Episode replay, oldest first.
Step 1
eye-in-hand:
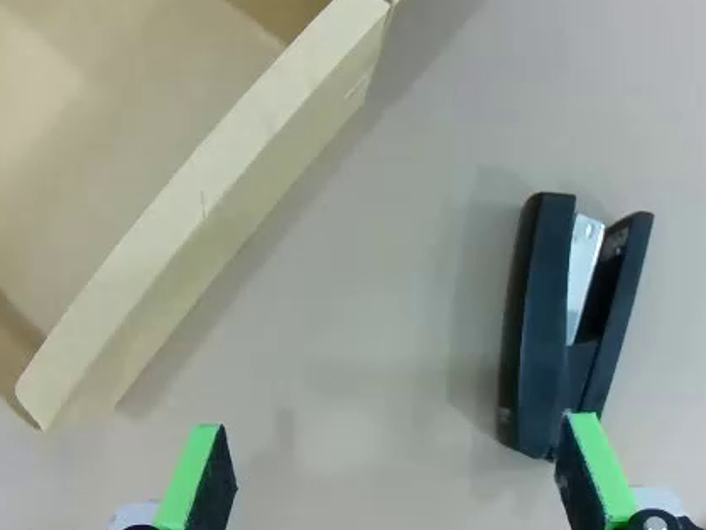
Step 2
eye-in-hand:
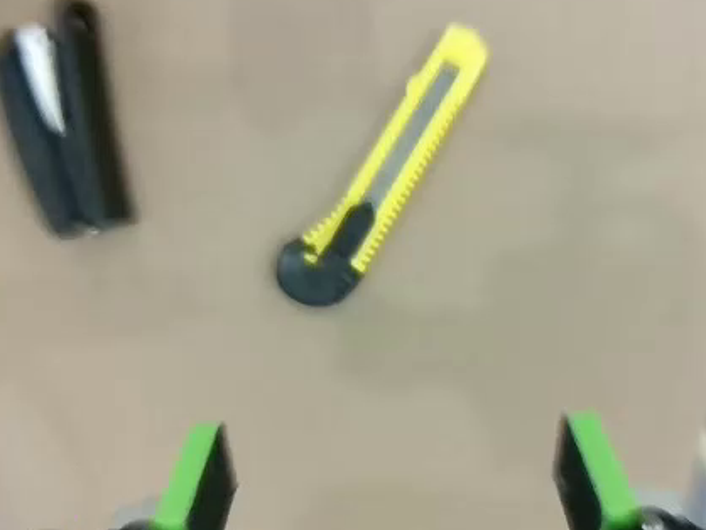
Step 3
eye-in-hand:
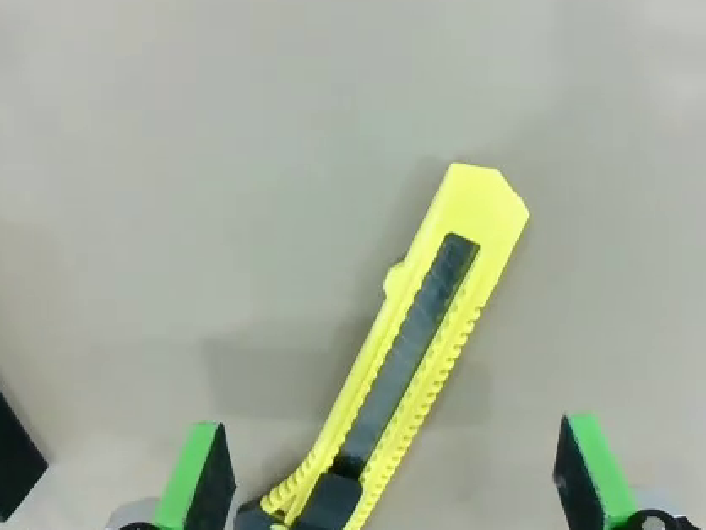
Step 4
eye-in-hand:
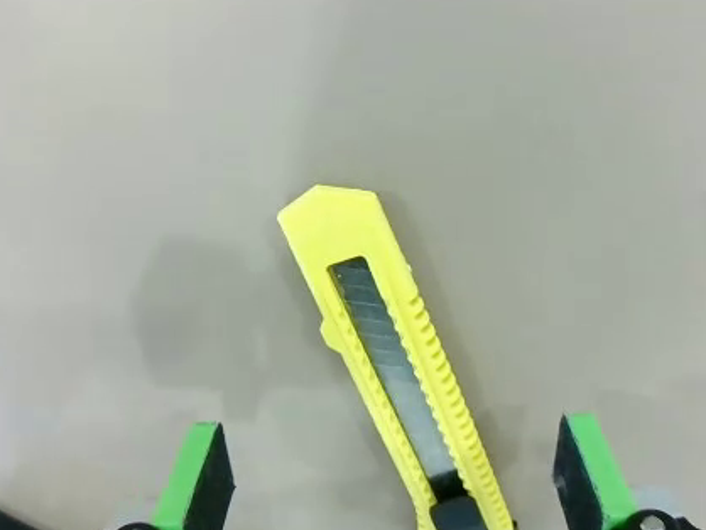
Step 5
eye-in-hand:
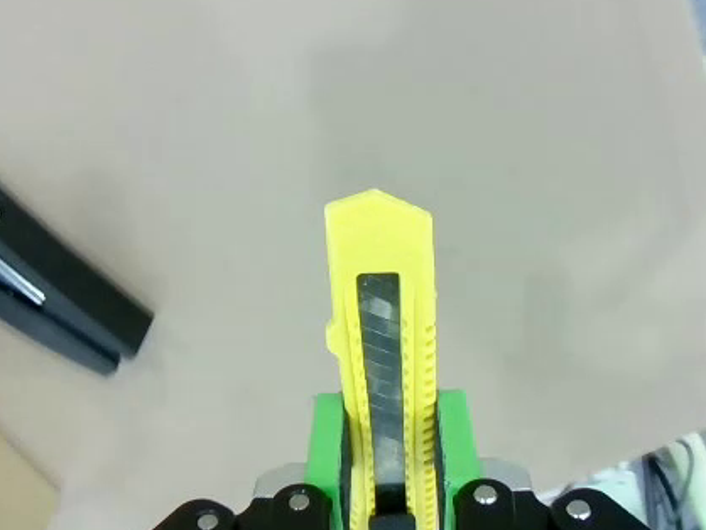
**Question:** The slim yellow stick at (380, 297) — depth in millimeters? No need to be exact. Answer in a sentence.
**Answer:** The depth is 124 millimetres.

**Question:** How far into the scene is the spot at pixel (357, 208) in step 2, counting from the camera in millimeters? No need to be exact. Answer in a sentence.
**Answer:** I'd estimate 272 millimetres.

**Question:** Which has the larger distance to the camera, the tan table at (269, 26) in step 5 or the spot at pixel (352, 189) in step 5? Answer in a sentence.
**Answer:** The spot at pixel (352, 189) in step 5 is the farther one.

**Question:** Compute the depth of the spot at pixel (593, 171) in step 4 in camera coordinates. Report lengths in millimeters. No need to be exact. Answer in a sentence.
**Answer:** Its depth is about 136 millimetres.

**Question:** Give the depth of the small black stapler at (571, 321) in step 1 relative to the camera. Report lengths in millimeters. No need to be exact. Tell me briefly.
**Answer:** Maybe 251 millimetres.

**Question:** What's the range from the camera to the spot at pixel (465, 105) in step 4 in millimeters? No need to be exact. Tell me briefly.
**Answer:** Approximately 132 millimetres.

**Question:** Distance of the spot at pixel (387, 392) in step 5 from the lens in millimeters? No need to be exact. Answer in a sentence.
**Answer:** It's about 132 millimetres away.

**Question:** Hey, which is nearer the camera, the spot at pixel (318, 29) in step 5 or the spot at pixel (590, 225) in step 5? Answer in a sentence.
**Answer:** The spot at pixel (318, 29) in step 5 is in front.

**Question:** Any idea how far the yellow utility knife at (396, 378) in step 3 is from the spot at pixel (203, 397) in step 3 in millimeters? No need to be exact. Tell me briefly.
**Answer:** Close to 60 millimetres.

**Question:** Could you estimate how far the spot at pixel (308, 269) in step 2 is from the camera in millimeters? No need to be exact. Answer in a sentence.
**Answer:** I'd estimate 277 millimetres.

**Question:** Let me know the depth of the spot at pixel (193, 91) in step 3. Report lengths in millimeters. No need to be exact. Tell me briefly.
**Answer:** 147 millimetres, roughly.

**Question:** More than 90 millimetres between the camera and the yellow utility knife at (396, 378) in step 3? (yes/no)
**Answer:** Yes.

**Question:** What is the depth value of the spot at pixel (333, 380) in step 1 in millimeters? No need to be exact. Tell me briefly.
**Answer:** About 260 millimetres from the camera.

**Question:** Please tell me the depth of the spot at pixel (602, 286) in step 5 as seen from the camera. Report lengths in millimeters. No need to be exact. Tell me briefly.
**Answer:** 309 millimetres or so.

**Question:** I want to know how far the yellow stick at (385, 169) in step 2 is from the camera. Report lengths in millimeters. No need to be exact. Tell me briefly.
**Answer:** Estimated at 277 millimetres.

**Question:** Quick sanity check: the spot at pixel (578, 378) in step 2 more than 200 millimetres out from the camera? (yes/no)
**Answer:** Yes.

